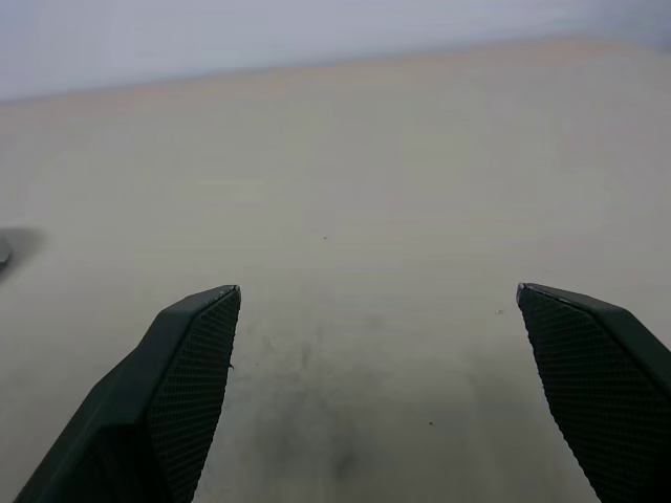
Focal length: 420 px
distance between the spot at x=379, y=311 and the spot at x=416, y=395 (cm): 4.2
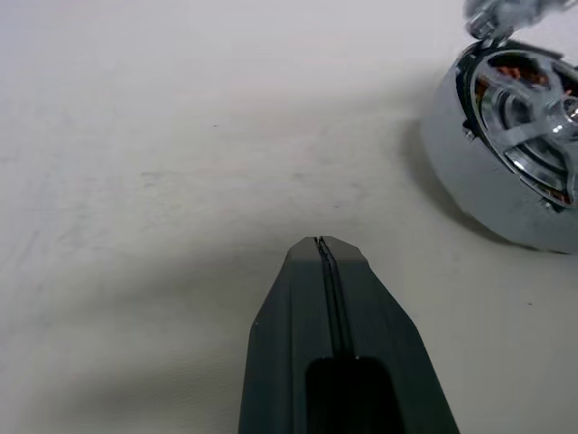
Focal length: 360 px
distance between the spot at x=116, y=335 and the spot at x=507, y=207 (cm): 13.7
